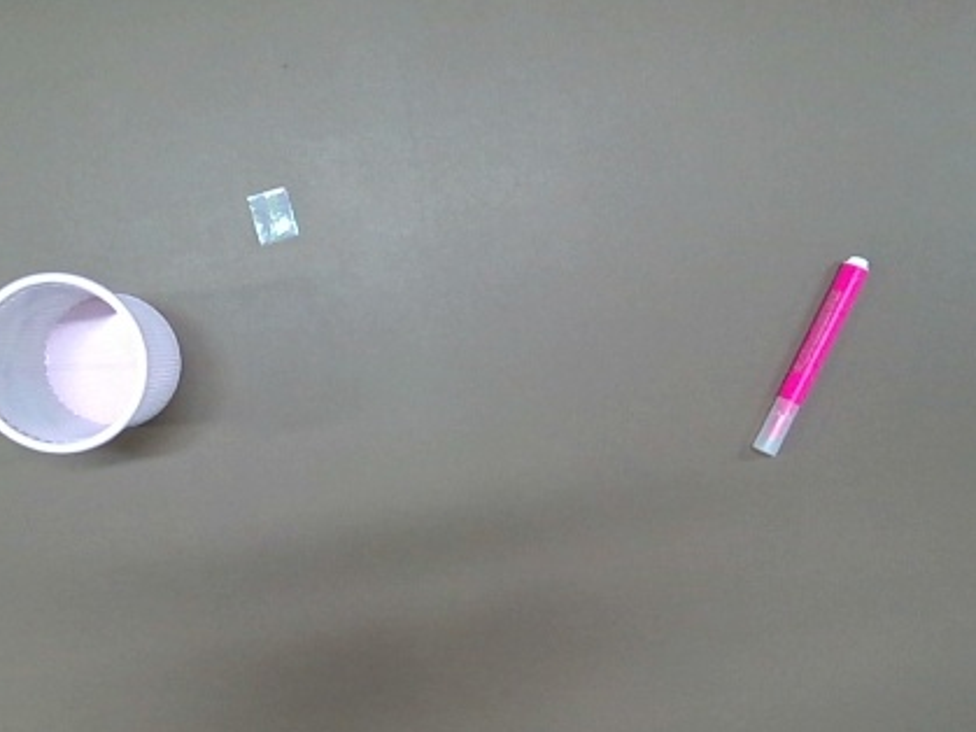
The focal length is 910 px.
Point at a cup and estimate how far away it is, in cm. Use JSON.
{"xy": [71, 360], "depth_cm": 53.6}
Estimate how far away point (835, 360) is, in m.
0.564
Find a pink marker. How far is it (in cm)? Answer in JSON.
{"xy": [853, 273], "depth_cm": 55.0}
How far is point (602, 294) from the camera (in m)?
0.552
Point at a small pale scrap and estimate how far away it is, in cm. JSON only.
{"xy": [273, 210], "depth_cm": 53.7}
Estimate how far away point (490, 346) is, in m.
0.553
